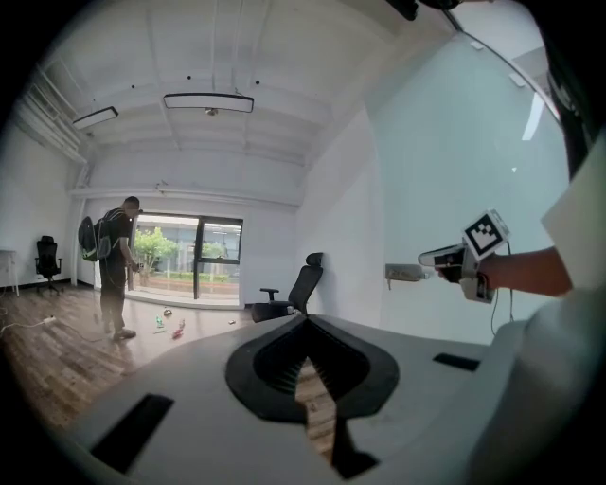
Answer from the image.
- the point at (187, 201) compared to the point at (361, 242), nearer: the point at (361, 242)
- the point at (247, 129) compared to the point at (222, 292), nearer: the point at (247, 129)
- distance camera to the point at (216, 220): 2.67 metres
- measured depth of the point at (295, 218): 2.95 metres
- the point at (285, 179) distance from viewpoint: 2.85 metres
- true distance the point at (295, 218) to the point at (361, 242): 2.00 metres
